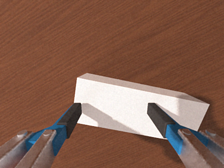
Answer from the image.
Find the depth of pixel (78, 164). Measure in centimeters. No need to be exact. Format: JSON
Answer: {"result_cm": 19}
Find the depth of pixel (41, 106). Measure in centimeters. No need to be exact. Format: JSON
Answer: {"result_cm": 16}
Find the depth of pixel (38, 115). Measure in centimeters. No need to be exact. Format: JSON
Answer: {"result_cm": 16}
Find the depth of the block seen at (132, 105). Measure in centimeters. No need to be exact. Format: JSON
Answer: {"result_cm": 11}
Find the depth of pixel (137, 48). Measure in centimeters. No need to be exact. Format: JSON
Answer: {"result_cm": 14}
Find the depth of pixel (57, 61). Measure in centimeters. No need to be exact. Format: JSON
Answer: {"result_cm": 14}
